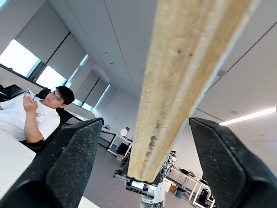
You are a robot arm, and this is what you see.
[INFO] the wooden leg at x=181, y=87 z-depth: 8.3 cm
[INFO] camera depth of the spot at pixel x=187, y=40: 6.2 cm
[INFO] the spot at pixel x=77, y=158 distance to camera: 6.6 cm
